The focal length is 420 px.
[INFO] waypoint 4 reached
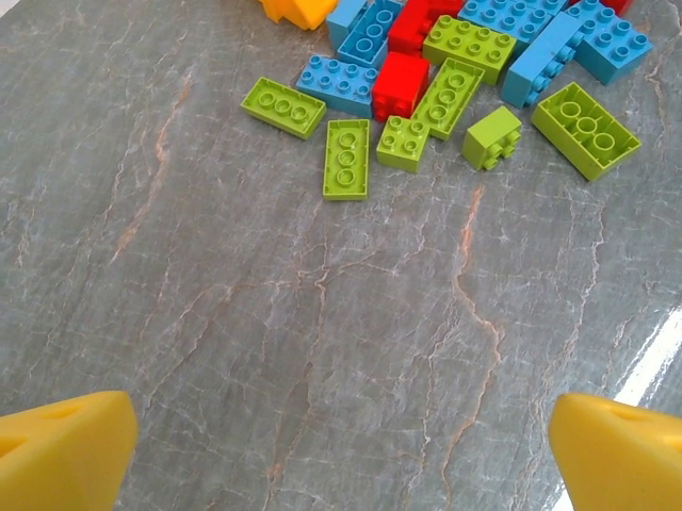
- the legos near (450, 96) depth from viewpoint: 0.320 metres.
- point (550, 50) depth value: 0.295 metres.
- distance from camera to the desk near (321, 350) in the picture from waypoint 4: 0.283 metres.
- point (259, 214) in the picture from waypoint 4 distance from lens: 0.322 metres.
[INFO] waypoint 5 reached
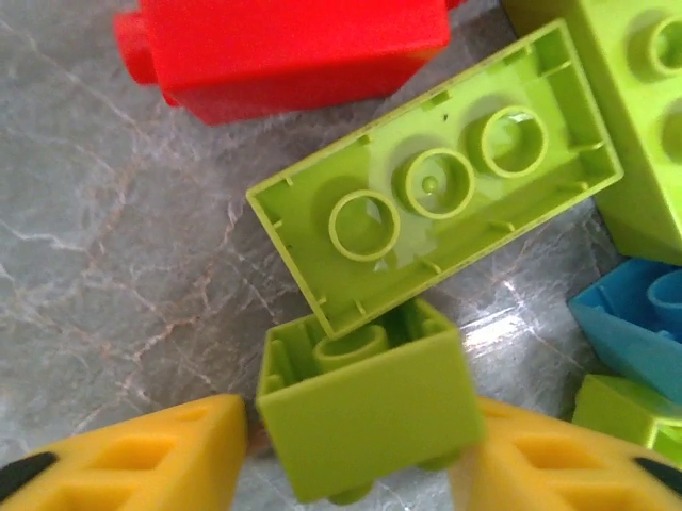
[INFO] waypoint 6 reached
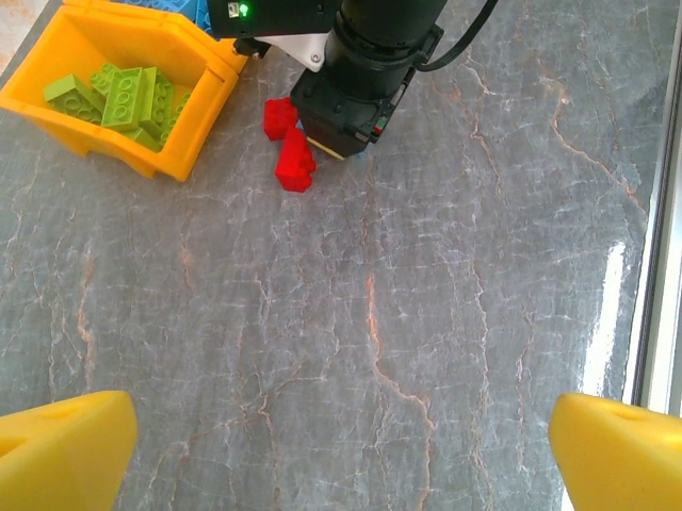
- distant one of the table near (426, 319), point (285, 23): The table near (426, 319).
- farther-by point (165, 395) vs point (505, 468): 0.059 metres.
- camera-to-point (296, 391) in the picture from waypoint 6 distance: 0.324 metres.
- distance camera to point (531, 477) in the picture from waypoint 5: 0.058 metres.
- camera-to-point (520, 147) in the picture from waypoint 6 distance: 0.354 metres.
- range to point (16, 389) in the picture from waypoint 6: 0.368 metres.
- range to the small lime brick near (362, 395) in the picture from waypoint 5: 0.062 metres.
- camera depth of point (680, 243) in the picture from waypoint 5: 0.078 metres.
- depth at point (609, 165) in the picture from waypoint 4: 0.271 metres.
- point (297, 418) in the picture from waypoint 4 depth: 0.271 metres.
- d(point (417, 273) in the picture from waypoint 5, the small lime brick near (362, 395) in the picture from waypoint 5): 0.030 metres.
